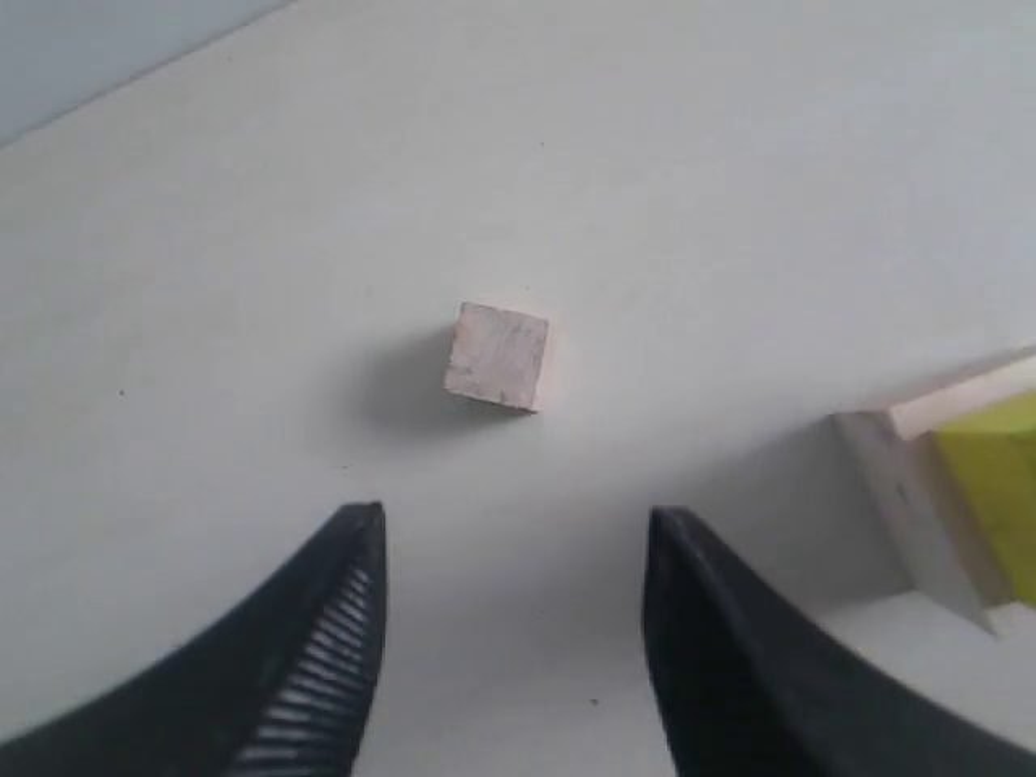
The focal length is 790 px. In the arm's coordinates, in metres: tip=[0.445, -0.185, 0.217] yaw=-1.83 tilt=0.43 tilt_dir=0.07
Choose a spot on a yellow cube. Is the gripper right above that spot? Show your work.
Yellow cube: pixel (988, 445)
Going straight down, the gripper lands at: (595, 447)
Gap right in the picture ≈ 0.113 m
Gap up in the picture ≈ 0.011 m
Picture right, in the arm's axes = (cos(yaw), sin(yaw)) = (cos(-1.83), sin(-1.83)) = (-0.256, -0.967)
Picture up, in the arm's axes = (-sin(yaw), cos(yaw)) = (0.967, -0.256)
Move = gap right × picture right + gap up × picture up = 0.113 × (-0.256, -0.967) + 0.011 × (0.967, -0.256) = (-0.018, -0.112) m
Goal = tip + move = (0.445, -0.185) + (-0.018, -0.112) = (0.427, -0.297) m
Length of the move = √((-0.018)² + (-0.112)²) = 0.113 m
Lined up (within 0.02 m)? 0.113 ≥ 0.02, so no
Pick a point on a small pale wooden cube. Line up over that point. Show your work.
Small pale wooden cube: pixel (494, 368)
Going straight down, the gripper lands at: (595, 447)
Gap right in the picture ≈ -0.039 m
Gap up in the picture ≈ 0.035 m
Picture right, in the arm's axes = (cos(yaw), sin(yaw)) = (cos(-1.83), sin(-1.83)) = (-0.256, -0.967)
Picture up, in the arm's axes = (-sin(yaw), cos(yaw)) = (0.967, -0.256)
Move = gap right × picture right + gap up × picture up = -0.039 × (-0.256, -0.967) + 0.035 × (0.967, -0.256) = (0.044, 0.029) m
Goal = tip + move = (0.445, -0.185) + (0.044, 0.029) = (0.489, -0.156) m
Length of the move = √(0.044² + 0.029²) = 0.053 m
Already lined up (within 0.02 m)? 0.053 ≥ 0.02, so no
